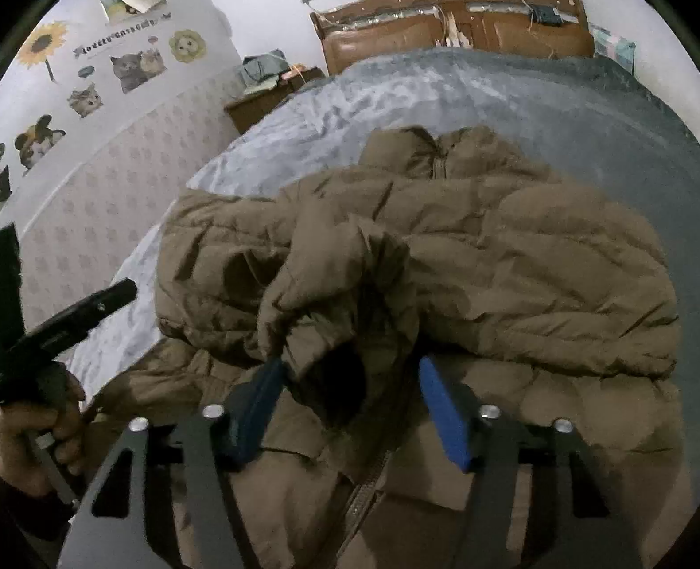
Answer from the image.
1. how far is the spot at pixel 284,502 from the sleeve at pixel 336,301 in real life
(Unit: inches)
4.6 inches
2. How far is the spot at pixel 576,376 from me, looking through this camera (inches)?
5.6 inches
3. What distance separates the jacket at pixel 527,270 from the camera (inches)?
7.2 inches
